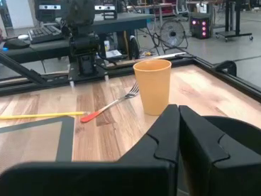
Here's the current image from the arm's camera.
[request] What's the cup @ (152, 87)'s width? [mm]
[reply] Best guess: 67 mm.
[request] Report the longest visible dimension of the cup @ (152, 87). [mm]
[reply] Probably 124 mm.
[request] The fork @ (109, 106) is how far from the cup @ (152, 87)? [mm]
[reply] Best guess: 147 mm.
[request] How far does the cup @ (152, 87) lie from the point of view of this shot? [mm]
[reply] Looks like 476 mm.
